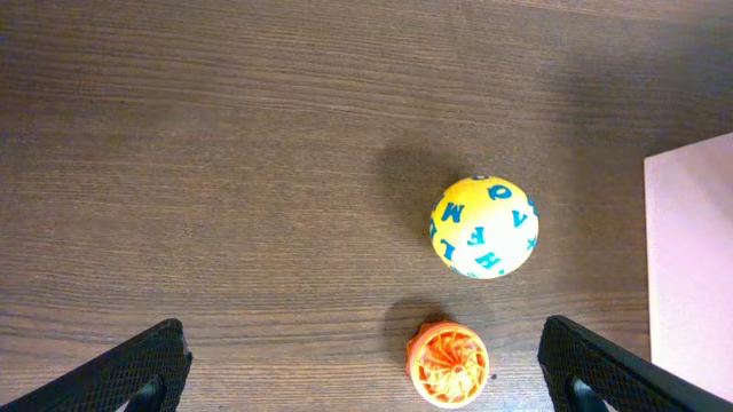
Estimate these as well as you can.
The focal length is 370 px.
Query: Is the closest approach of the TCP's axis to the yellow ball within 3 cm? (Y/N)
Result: N
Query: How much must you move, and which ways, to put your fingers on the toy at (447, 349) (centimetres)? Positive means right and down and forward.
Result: 5.1, 11.4, 10.3
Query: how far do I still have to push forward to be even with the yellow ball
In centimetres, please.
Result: 11.5
